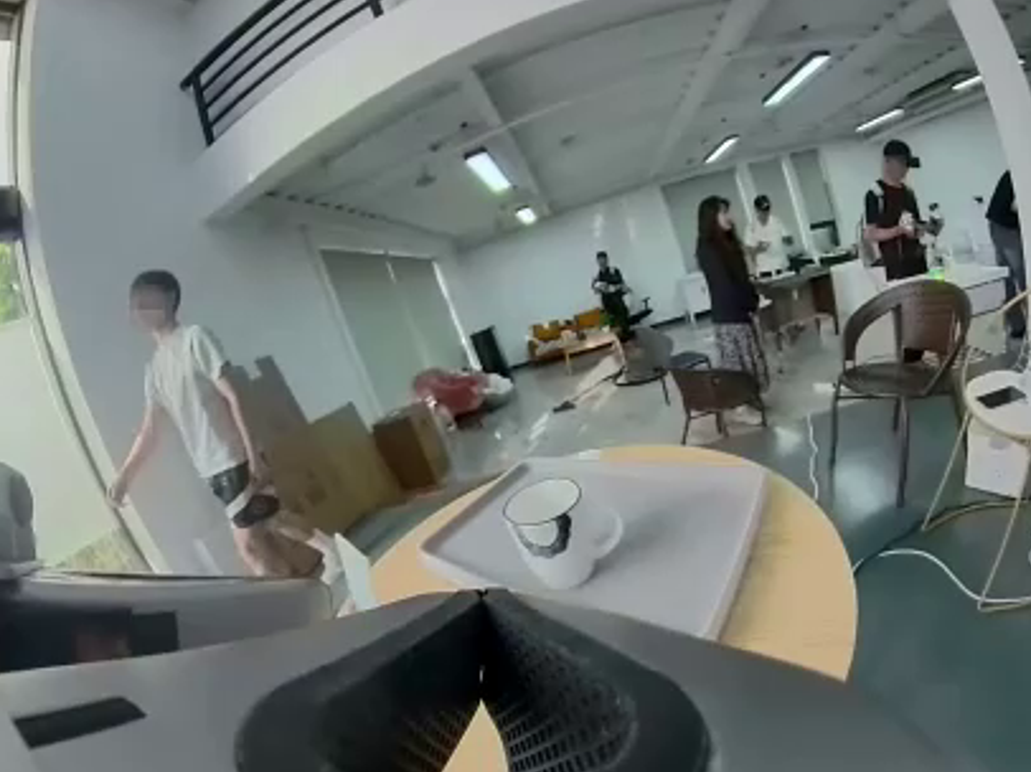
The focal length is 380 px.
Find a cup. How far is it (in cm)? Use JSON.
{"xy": [559, 534], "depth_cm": 32.4}
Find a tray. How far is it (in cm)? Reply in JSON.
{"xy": [676, 562], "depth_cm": 33.1}
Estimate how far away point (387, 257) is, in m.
4.64
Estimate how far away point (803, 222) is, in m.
4.32
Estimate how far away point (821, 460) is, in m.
1.35
